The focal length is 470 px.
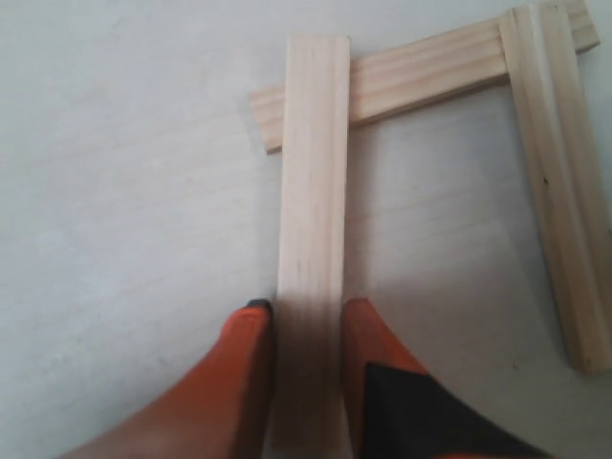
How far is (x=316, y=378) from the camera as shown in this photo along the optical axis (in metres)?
0.114

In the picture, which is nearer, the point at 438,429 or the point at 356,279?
the point at 438,429

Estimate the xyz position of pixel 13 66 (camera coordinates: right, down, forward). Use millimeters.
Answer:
(-77, -38, 126)

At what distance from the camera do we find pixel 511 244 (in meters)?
0.147

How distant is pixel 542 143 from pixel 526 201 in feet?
0.068

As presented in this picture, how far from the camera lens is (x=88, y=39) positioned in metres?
0.132

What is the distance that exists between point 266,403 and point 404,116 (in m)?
0.092

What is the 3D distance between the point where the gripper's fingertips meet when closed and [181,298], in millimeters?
35

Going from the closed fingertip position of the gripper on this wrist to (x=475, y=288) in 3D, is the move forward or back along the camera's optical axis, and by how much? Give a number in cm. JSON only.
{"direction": "forward", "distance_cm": 2.2}

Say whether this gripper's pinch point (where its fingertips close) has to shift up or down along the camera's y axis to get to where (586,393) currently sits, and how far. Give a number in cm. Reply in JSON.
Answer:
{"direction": "down", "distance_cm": 2.4}

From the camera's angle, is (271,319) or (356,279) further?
(356,279)

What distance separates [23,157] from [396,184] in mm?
102

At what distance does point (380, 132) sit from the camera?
5.71 inches

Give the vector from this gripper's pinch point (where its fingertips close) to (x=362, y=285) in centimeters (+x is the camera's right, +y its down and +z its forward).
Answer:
(1.5, -1.0, 1.5)

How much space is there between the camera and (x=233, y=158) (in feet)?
0.441

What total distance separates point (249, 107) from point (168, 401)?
0.291 ft

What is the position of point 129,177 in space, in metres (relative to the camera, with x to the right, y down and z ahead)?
(-0.047, -0.008, 0.127)

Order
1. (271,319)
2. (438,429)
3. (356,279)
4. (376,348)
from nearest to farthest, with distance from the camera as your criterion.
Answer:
(438,429)
(376,348)
(271,319)
(356,279)

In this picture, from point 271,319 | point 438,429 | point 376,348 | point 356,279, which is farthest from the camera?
point 356,279

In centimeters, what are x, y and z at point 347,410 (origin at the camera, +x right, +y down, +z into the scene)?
(1.0, 4.8, 11.3)

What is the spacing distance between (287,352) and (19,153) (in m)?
0.085

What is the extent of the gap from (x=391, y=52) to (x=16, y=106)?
4.06 inches

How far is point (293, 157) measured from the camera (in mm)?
122

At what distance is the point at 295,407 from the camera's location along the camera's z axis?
0.372 ft

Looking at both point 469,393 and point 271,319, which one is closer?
point 271,319

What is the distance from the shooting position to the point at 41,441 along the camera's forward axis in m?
0.111

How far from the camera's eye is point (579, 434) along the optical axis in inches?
5.49
